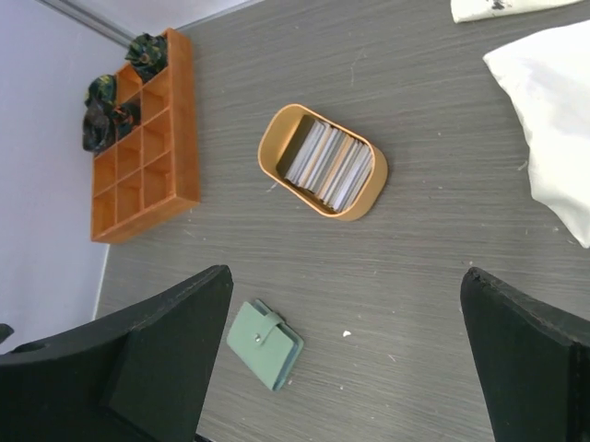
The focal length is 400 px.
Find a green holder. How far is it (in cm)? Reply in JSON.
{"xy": [264, 343], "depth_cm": 51.8}
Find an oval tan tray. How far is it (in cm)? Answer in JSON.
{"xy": [372, 188], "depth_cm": 46.4}
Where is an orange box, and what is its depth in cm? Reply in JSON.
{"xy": [144, 180], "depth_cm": 69.6}
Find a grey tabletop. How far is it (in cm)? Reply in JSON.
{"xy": [444, 230], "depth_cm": 43.5}
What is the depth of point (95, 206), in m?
0.77
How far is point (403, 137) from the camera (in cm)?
48.2
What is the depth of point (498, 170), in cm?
41.4
